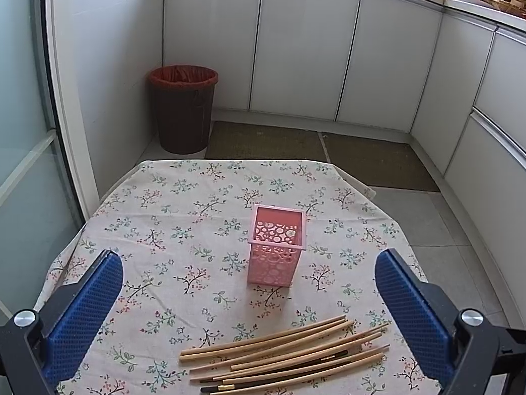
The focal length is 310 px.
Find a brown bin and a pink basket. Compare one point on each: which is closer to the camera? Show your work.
Brown bin: at (181, 90), depth ≈ 104.7 cm
Pink basket: at (277, 259), depth ≈ 41.8 cm
Compare the depths: 41.8 < 104.7
Answer: pink basket
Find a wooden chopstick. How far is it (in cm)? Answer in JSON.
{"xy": [377, 356], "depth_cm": 34.9}
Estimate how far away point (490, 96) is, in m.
0.81
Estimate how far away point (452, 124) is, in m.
1.05
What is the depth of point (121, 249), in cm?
48.0
